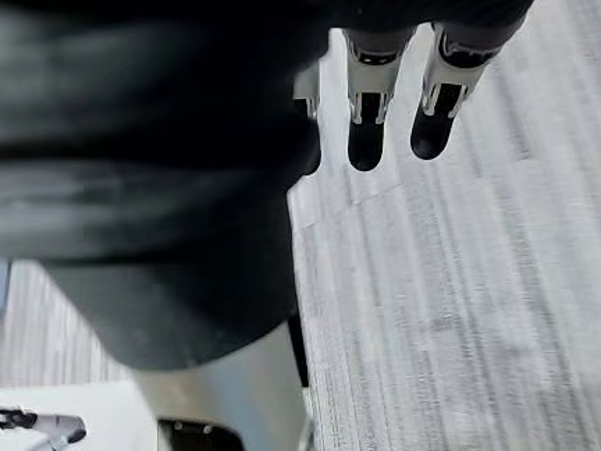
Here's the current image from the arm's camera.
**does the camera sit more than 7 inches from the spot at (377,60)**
No.

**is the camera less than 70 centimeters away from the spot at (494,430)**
Yes.

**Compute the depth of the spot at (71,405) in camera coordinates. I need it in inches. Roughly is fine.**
Approximately 37 inches.

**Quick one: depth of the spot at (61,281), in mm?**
Approximately 63 millimeters.

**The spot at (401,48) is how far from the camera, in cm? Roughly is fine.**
Approximately 13 centimeters.

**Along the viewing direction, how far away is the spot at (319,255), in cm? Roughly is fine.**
Approximately 79 centimeters.

